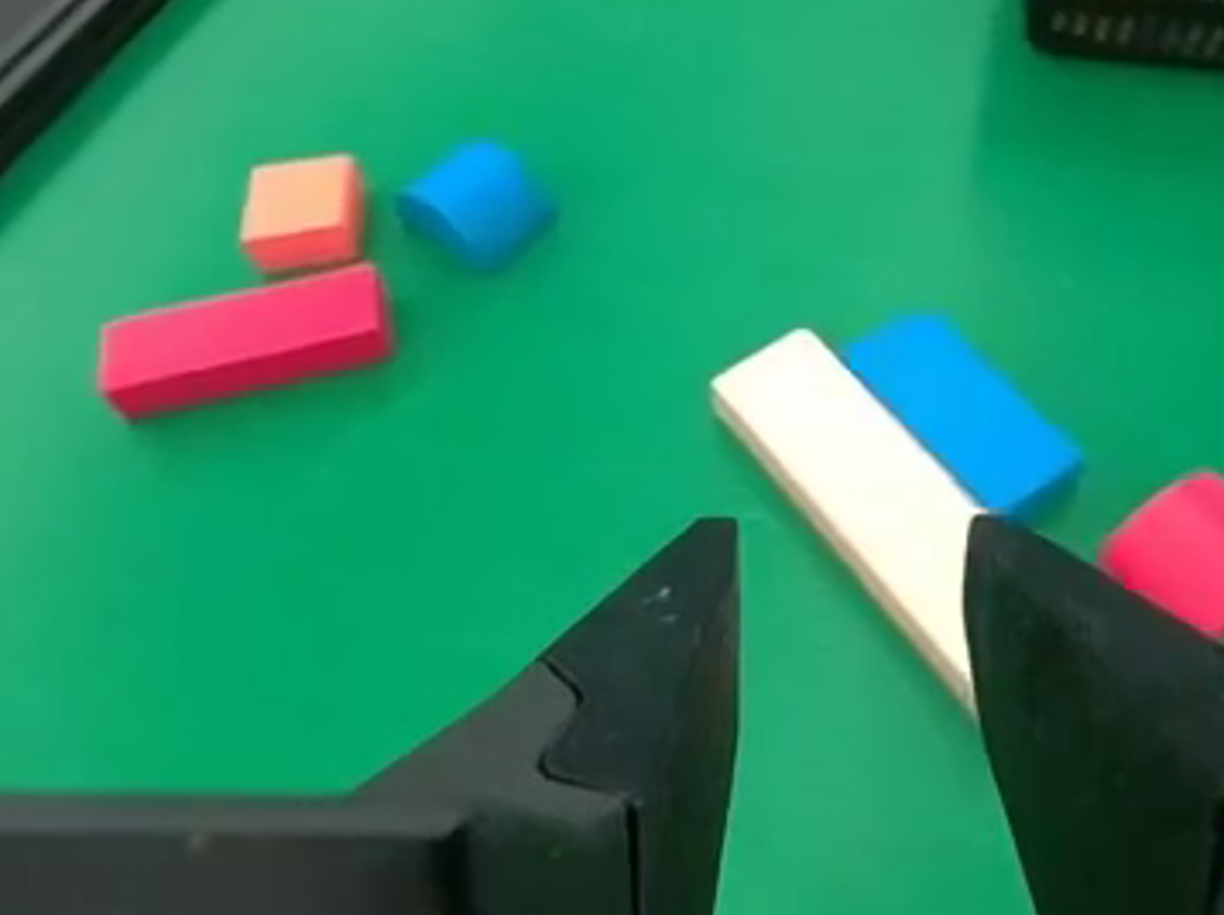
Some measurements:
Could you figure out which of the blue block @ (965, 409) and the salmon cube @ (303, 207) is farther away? salmon cube
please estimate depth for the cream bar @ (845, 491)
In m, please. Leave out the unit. 0.260
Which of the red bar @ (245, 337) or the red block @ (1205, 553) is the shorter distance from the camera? red block
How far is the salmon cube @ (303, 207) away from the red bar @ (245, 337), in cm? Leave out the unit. 4.9
